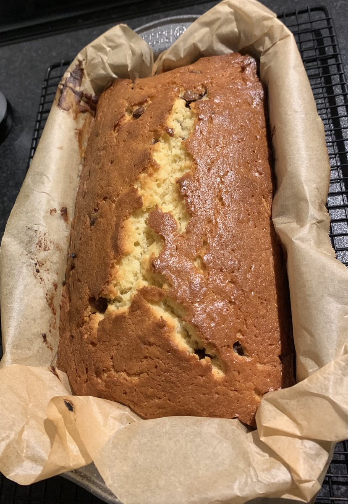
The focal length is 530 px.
From the camera, how far is the chocolate chip cake at pixel <179, 250>, in cm? Just the number.
27.9

From the camera, how far is point <243, 123>, in cm? Just the number.
31.0

From the camera, how far is point <220, 224>, in cm? Just the number.
28.4

From the camera, how far is point <297, 206>, in cm? Just the number.
28.5

From the camera, how far is point <333, 5>, in cm? Just the number.
39.8

